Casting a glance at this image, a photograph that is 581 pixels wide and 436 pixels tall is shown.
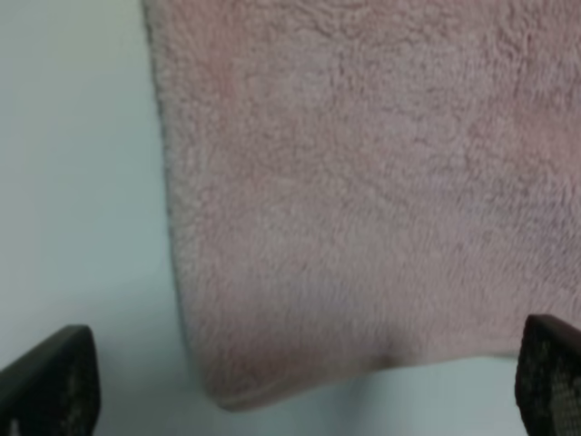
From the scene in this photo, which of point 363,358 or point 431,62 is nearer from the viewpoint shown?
point 431,62

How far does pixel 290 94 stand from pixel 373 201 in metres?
0.044

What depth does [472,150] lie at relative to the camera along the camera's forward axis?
18.2cm

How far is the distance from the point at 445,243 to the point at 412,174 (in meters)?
0.029

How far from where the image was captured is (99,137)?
0.519ft

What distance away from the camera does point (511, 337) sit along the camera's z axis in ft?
0.685

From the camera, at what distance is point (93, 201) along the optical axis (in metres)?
0.164

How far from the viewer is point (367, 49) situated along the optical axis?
0.164m

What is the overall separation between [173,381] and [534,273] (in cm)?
13.3

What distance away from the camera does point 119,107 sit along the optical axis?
157 millimetres

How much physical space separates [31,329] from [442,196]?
137 mm

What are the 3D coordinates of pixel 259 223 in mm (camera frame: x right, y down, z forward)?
(-11, 1, 175)

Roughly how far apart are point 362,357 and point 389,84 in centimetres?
9.8

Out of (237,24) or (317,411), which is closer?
(237,24)

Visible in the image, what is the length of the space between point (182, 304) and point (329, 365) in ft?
0.194

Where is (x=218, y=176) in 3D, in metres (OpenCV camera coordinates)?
(-0.023, -0.013, 0.167)

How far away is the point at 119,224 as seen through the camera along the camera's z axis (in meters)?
0.167

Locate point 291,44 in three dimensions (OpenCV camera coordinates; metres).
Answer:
(0.000, -0.050, 0.159)

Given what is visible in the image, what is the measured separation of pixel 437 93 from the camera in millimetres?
173

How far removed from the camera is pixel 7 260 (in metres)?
0.163
